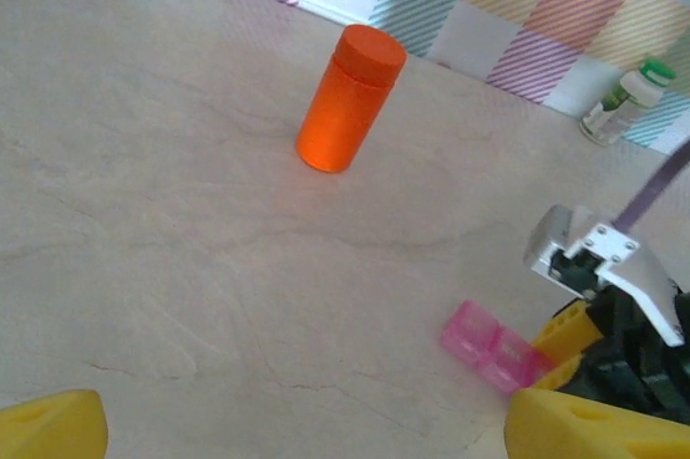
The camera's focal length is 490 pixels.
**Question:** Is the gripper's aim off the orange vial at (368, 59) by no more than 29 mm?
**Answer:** No

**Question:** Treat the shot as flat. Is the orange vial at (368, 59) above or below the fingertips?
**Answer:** Above

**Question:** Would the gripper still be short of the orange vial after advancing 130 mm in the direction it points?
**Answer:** Yes

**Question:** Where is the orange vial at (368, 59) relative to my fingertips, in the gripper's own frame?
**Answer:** Right by 46 mm, up by 32 mm, forward by 288 mm

